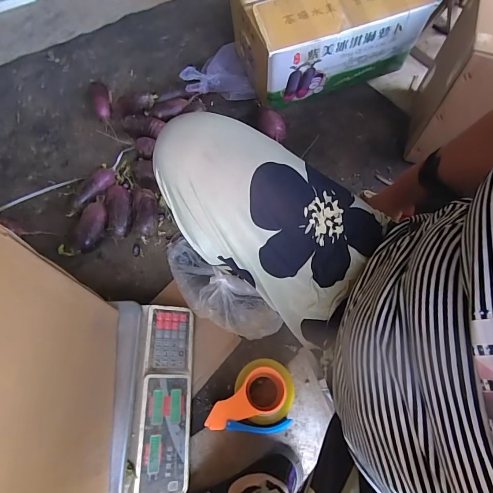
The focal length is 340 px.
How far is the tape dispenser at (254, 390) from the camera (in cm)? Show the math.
Edges: (213, 405), (292, 405)
Actual size ≈ 15.5 cm
Size in pixels = 292 - 213 = 79 px
Distance = focal length × actual size / size in pixels = 340 × 15.5 / 79 = 66.7 cm
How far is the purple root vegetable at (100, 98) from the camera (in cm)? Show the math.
Edges: (97, 81), (104, 120)
Actual size ≈ 12.0 cm
Size in pixels = √((104 - 97)² + (120 - 81)²) = 40 px
Distance = focal length × actual size / size in pixels = 340 × 12.0 / 40 = 102.0 cm
